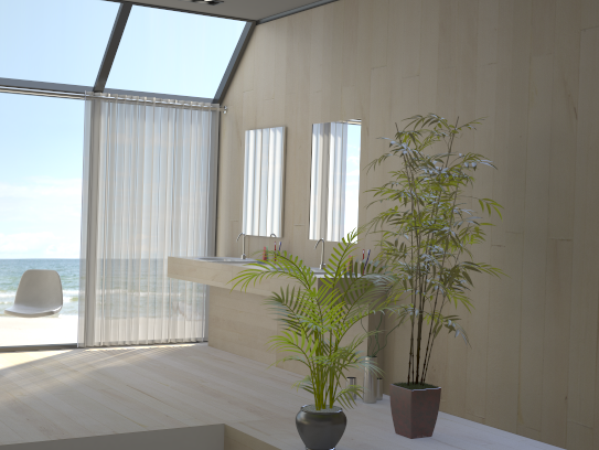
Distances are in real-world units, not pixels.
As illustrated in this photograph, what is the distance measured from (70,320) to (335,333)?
14.0m

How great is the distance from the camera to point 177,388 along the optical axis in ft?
21.1

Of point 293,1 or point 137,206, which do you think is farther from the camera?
point 137,206

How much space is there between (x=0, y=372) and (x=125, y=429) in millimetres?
2013

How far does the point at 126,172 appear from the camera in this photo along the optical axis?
8.15 metres

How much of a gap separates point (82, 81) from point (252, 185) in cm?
1081

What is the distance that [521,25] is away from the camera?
17.7ft

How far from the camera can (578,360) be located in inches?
196

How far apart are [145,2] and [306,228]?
2.14 meters

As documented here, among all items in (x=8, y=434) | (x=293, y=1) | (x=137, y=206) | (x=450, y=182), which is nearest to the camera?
(x=8, y=434)

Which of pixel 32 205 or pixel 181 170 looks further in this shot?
pixel 32 205

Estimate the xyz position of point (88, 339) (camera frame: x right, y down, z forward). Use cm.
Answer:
(-172, 93, 804)

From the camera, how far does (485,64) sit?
5.65 meters

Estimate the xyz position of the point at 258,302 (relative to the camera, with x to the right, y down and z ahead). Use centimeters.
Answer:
(-32, 61, 769)

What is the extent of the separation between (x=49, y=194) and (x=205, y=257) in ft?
34.8

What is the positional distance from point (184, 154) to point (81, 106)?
400 inches

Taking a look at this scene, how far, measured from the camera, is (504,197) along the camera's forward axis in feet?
18.0

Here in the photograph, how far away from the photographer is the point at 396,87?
6397mm

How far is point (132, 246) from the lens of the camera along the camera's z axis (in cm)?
816

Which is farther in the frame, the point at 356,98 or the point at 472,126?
the point at 356,98

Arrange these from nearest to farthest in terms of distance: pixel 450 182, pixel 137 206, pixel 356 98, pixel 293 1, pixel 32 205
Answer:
pixel 450 182 < pixel 356 98 < pixel 293 1 < pixel 137 206 < pixel 32 205

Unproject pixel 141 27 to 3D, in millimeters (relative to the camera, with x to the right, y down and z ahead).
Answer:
(-2932, -3686, 18261)

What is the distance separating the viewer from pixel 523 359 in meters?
5.33
